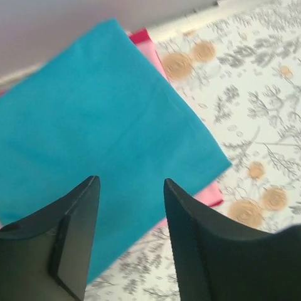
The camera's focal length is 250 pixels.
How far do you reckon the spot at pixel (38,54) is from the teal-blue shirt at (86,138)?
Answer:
5.7 inches.
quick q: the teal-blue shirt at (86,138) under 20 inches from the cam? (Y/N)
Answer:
Y.
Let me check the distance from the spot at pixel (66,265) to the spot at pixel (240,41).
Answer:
13.3 inches.
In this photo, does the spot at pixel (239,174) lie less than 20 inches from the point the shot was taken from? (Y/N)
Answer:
Y.
